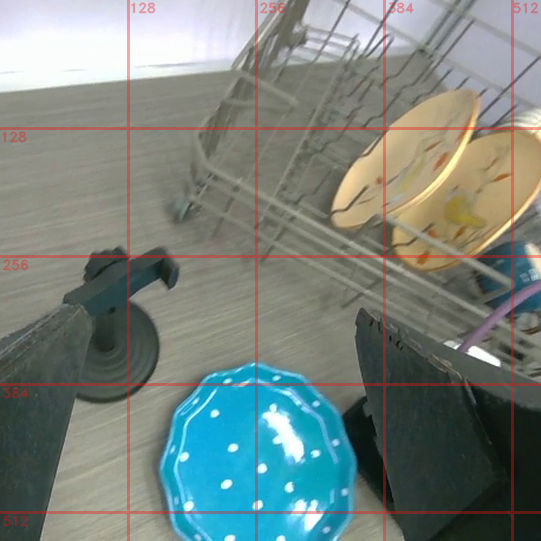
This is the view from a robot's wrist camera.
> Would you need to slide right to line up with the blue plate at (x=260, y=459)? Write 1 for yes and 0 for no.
1
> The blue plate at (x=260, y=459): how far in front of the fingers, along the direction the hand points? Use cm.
6.1
